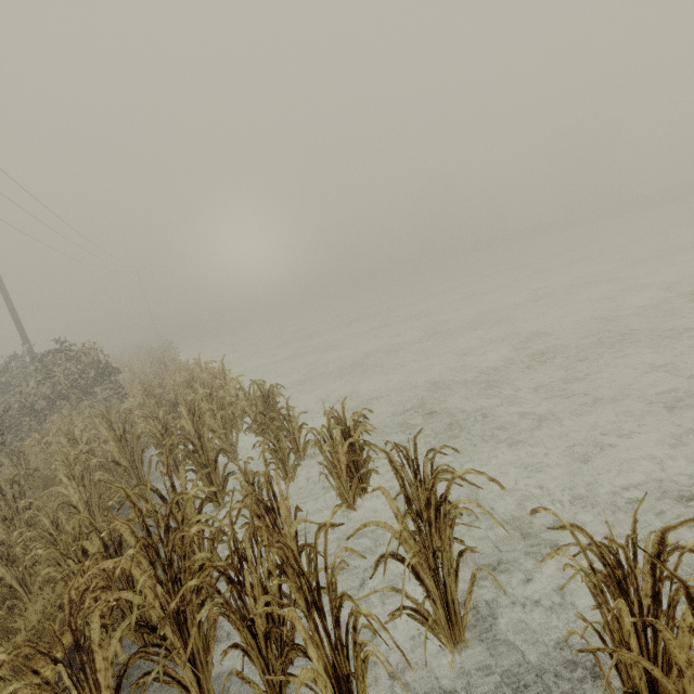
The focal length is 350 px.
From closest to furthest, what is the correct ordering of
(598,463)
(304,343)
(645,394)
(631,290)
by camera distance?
(598,463)
(645,394)
(631,290)
(304,343)

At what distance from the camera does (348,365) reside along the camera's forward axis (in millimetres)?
12617

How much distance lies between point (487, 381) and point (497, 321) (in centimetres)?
561

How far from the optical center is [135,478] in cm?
627

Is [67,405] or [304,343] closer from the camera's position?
[67,405]

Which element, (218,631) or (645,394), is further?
(645,394)

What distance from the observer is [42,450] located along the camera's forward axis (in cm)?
828

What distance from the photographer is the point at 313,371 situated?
13.3 m

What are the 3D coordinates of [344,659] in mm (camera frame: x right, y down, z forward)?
(-16, 1805, 2002)

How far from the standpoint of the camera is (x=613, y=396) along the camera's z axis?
5.93 m

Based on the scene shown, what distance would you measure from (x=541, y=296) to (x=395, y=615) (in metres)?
14.9

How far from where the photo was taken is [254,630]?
2613 mm

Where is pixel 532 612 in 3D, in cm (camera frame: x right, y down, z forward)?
(162, 231, 303)

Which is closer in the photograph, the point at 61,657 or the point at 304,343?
the point at 61,657

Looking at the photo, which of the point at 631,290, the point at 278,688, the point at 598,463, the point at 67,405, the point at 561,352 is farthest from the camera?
the point at 631,290

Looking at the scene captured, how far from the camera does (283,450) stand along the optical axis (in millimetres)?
5641

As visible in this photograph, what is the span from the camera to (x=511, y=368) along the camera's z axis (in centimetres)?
828

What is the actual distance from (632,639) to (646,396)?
17.6 feet

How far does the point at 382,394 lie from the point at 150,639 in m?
6.43

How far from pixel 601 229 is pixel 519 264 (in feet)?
57.9

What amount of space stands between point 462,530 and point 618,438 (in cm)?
273

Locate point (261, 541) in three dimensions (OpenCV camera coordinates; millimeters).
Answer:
(-715, 1635, 2914)
